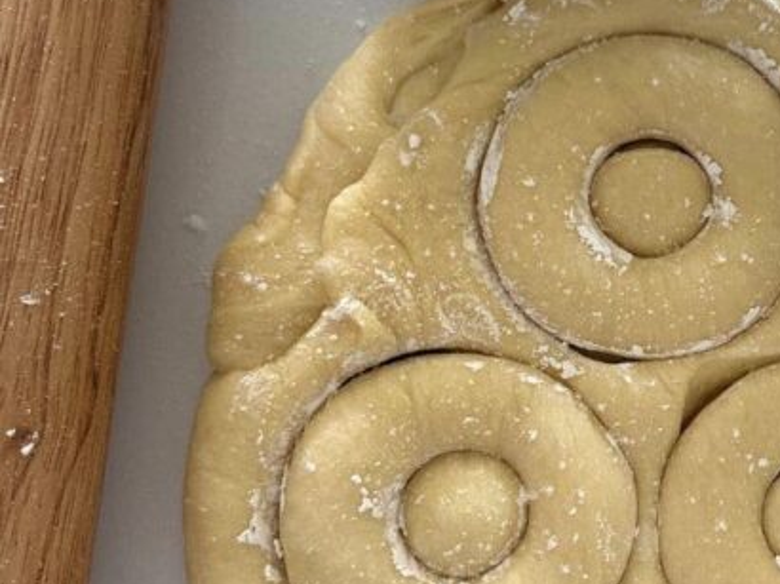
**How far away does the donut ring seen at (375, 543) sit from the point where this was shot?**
Approximately 43.8 cm.

